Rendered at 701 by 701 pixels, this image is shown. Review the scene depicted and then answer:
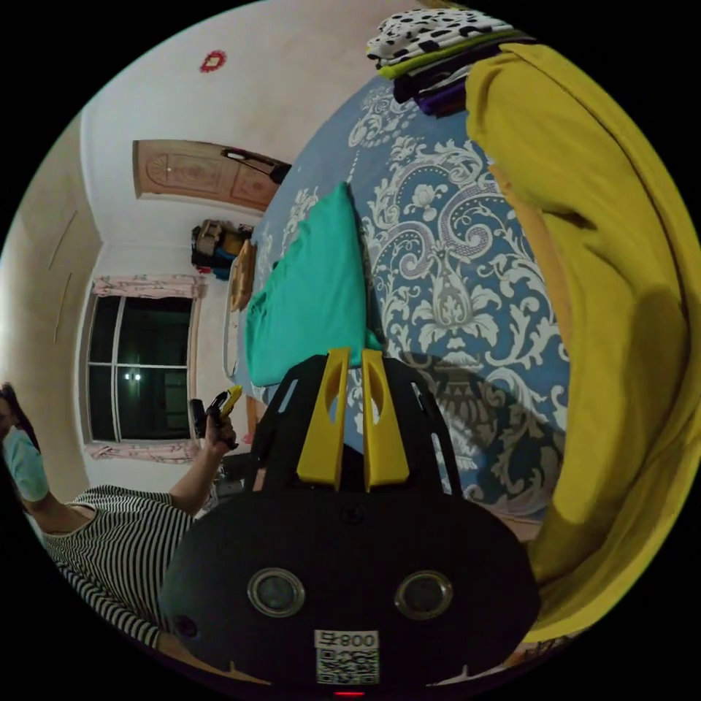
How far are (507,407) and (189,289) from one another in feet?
16.458

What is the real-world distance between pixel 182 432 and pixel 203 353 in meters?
1.836

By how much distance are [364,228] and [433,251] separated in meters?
0.181

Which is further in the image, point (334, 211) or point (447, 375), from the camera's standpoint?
point (334, 211)

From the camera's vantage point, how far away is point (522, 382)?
16.2 centimetres

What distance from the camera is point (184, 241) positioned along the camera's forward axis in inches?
120.46

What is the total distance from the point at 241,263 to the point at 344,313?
138.3cm

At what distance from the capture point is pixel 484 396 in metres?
0.193

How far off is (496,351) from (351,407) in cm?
24.7

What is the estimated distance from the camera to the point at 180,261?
10.375 ft

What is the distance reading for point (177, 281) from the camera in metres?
3.164

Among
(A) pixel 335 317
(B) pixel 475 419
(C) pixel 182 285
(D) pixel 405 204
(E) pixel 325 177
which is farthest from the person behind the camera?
(C) pixel 182 285

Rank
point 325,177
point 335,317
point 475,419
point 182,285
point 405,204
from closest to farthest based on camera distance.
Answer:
point 475,419, point 405,204, point 335,317, point 325,177, point 182,285

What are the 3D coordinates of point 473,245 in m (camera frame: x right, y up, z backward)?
(0.145, 0.136, -0.201)

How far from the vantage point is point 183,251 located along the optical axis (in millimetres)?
3167

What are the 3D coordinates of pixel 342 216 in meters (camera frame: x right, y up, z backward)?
(-0.024, 0.298, -0.373)

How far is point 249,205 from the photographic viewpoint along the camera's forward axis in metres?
2.848

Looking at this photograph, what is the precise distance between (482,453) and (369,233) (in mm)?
399

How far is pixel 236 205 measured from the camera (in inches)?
108.75

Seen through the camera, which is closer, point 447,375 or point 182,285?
point 447,375

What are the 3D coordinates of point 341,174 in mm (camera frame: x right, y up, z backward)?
(-35, 521, -443)

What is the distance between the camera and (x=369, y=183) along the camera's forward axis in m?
0.346

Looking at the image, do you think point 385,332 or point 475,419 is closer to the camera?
point 475,419
